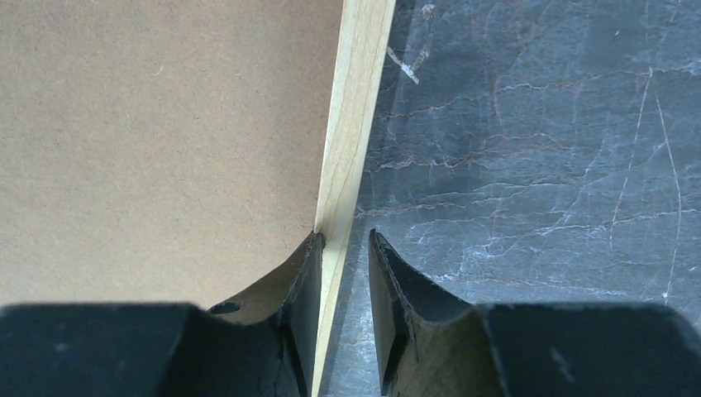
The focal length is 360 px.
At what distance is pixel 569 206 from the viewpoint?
0.473 ft

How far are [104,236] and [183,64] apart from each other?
0.109 meters

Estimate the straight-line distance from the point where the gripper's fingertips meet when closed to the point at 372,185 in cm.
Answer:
2.6

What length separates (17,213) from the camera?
0.184 metres

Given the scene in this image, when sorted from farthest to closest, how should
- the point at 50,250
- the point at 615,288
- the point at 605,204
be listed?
the point at 50,250, the point at 615,288, the point at 605,204

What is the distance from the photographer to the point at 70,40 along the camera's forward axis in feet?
0.430

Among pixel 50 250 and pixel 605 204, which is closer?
pixel 605 204

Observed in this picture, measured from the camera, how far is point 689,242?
0.145 meters

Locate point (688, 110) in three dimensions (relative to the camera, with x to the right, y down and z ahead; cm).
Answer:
(11.4, -3.0, 11.9)

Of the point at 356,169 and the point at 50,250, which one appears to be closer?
the point at 356,169

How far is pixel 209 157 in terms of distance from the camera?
5.86 inches

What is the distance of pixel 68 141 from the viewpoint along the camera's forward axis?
155 mm

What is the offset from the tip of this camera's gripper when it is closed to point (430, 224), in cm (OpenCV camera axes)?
(3.8, -0.6, 0.9)

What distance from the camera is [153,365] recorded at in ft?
0.099

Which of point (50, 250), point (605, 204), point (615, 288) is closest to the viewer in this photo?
point (605, 204)

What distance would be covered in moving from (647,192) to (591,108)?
0.143ft

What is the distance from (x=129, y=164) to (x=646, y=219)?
0.714 feet

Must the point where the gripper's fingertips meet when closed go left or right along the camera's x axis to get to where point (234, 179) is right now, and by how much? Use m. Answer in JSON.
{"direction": "left", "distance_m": 0.047}

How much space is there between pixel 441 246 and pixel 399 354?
4.19 inches

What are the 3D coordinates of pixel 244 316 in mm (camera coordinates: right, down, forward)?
(-19, 22, 66)

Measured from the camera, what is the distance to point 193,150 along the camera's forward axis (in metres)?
0.148

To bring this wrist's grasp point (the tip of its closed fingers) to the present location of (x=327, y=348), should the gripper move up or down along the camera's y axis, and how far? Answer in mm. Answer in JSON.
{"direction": "down", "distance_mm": 73}

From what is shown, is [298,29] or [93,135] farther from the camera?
[93,135]

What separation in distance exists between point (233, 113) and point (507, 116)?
4.02 inches

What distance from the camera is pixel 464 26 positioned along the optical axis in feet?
0.381

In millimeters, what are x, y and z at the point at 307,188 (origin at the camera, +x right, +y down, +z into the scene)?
(-17, -5, 151)

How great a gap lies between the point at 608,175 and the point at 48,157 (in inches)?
9.34
